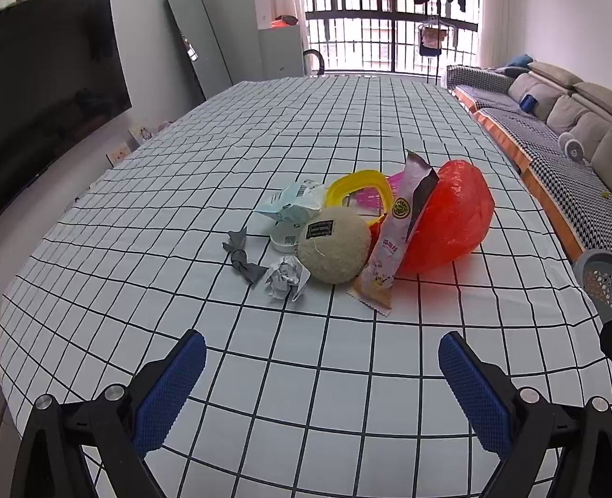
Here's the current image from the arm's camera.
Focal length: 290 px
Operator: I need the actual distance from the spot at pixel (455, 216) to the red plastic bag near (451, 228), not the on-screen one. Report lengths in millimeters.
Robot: 10 mm
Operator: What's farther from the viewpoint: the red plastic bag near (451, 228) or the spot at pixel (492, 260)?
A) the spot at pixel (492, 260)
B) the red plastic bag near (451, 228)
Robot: A
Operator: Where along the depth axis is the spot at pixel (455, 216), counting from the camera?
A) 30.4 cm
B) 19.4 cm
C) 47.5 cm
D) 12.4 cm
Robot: B
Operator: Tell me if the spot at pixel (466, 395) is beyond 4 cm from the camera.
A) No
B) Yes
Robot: B
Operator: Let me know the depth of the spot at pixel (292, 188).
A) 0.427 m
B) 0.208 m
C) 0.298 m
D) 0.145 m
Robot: C
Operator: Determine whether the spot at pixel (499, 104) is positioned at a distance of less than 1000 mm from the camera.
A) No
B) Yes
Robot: A
